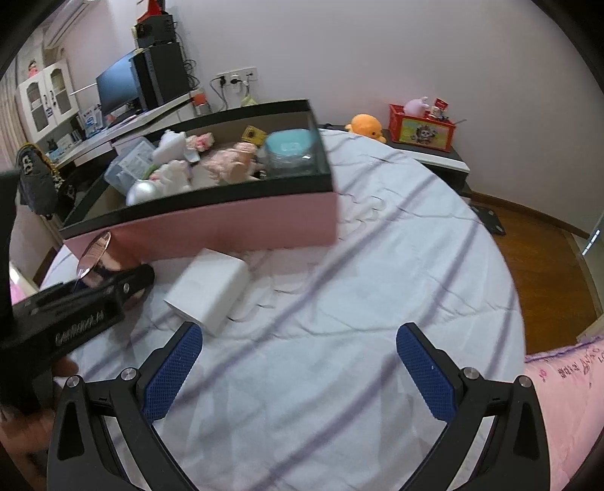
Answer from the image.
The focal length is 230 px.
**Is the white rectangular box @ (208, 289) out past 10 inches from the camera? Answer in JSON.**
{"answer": false}

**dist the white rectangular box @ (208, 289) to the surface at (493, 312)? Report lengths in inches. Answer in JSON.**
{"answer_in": 7.8}

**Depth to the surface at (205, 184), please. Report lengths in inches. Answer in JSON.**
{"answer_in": 9.7}

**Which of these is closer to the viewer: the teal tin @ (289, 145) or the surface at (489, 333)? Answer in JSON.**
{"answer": "surface at (489, 333)"}

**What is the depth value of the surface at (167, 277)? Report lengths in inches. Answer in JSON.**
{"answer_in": 6.7}

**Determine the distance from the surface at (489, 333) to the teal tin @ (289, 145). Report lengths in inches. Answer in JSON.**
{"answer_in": 9.2}

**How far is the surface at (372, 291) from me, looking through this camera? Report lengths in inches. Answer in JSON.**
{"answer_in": 5.7}

